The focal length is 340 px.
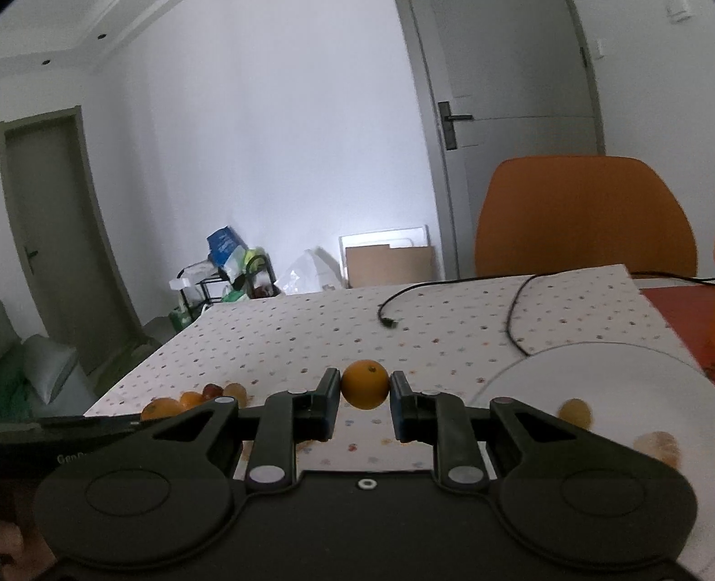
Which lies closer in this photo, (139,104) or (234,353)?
(234,353)

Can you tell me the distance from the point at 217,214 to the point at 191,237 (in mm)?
314

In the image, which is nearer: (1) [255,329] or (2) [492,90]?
(1) [255,329]

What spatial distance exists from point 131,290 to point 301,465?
2.848 metres

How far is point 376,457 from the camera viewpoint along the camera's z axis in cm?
23.0

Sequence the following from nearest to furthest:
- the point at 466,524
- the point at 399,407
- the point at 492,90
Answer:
1. the point at 466,524
2. the point at 399,407
3. the point at 492,90

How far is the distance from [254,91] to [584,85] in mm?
1738

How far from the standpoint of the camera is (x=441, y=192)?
1.575 meters

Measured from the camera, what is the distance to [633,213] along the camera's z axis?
502 mm

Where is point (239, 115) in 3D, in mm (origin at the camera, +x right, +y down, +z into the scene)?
(-692, -1017, 1701)

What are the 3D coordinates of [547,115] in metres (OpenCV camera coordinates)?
(0.886, -0.834, 1.262)

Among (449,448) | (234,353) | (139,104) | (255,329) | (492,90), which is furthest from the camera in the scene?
(139,104)

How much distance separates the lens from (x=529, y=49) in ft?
3.759

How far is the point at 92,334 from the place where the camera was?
2.057m

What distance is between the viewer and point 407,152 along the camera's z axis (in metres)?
1.560

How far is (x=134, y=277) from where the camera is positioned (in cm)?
239.5

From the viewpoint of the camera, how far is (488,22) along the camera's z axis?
1.145 metres

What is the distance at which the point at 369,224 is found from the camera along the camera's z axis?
176.9 centimetres

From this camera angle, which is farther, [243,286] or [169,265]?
[169,265]

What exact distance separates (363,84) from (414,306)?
1.467 metres

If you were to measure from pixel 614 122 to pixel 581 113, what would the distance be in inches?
7.42

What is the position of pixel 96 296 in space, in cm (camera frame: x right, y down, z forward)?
(-208.0, 3.9, 211.1)

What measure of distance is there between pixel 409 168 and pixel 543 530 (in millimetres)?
1696
